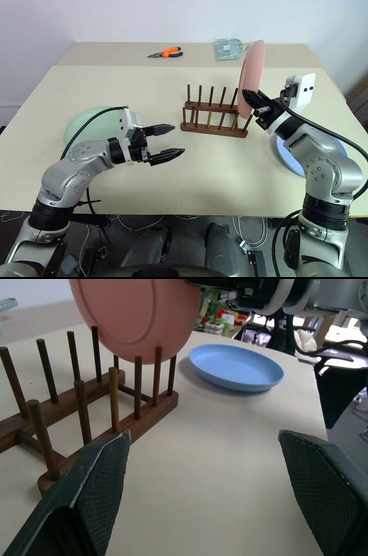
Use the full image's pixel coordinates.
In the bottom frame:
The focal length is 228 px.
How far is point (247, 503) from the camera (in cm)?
22.0
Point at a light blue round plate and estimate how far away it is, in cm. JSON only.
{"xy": [237, 366], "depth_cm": 50.2}
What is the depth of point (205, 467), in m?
0.251
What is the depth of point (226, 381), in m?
0.388
